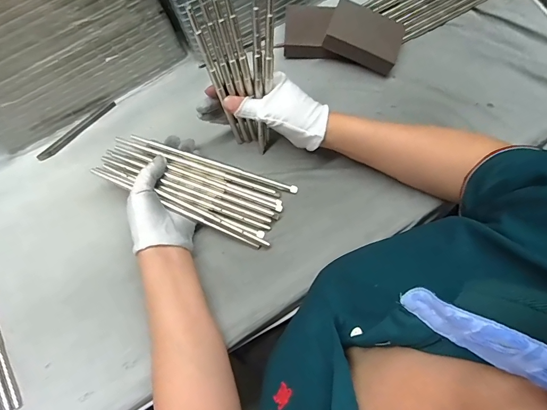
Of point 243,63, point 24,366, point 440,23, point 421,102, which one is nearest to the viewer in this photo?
point 243,63

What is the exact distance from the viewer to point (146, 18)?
450mm

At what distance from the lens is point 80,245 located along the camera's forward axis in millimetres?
438

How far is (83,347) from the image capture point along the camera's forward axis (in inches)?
16.05

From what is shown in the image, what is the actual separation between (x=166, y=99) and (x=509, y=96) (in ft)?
1.512

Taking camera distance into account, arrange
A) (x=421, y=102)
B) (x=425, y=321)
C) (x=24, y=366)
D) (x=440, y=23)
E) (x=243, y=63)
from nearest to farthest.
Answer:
(x=425, y=321) < (x=243, y=63) < (x=24, y=366) < (x=421, y=102) < (x=440, y=23)

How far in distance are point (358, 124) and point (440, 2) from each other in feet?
0.910

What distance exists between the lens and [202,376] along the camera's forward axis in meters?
0.349

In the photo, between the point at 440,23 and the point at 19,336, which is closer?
the point at 19,336

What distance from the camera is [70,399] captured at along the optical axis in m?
0.391

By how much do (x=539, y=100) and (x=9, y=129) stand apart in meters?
0.688

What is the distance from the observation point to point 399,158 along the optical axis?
0.398 m

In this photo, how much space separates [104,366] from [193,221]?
185 millimetres

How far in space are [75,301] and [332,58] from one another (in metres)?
0.453

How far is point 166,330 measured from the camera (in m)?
0.362

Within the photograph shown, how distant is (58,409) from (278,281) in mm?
273

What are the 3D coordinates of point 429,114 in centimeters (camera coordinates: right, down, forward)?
(20.5, -11.9, 47.0)

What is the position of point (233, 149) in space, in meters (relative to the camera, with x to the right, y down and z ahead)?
(-0.053, -0.074, 0.481)

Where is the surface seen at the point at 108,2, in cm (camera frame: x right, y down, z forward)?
(-18.7, -23.0, 41.0)

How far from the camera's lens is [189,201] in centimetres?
42.6

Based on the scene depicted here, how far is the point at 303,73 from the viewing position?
51.3 centimetres

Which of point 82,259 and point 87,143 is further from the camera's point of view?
point 87,143

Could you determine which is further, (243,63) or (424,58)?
(424,58)
